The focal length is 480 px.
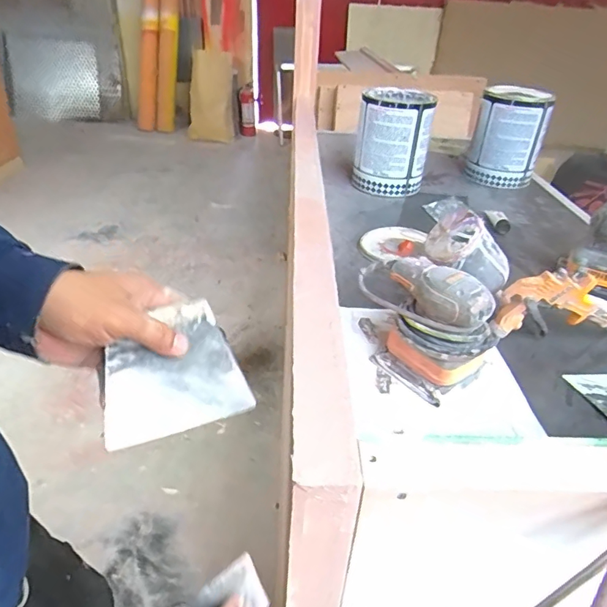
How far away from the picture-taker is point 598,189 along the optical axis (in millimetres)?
1285

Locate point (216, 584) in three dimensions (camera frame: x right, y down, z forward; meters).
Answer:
(-0.063, 0.202, 0.344)

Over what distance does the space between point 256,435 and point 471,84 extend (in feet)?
4.864

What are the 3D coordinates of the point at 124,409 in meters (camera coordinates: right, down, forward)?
(-0.130, 0.077, 0.346)

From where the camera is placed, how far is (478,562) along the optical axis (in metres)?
0.408

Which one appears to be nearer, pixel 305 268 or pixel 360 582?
pixel 360 582

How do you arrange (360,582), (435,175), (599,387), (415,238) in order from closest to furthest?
(360,582)
(599,387)
(415,238)
(435,175)

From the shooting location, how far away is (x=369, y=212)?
38.37 inches

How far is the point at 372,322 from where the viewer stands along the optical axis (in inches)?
25.58

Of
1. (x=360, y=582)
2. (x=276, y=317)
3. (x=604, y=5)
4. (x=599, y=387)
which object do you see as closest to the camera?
(x=360, y=582)

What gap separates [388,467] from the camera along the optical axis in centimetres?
35.7

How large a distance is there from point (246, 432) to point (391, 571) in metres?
1.132

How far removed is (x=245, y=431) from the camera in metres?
1.499

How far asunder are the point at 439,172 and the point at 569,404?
0.805 meters

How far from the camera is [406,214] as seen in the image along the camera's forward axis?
3.078ft

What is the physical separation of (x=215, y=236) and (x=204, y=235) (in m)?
0.056

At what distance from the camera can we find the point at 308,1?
1.405 metres

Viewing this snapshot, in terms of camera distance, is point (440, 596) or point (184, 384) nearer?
point (184, 384)

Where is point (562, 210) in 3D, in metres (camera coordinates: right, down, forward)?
(0.548, -0.197, 1.009)

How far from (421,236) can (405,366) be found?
1.223ft

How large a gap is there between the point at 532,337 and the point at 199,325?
18.96 inches

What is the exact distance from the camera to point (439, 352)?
20.57 inches

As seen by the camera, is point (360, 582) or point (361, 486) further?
point (360, 582)
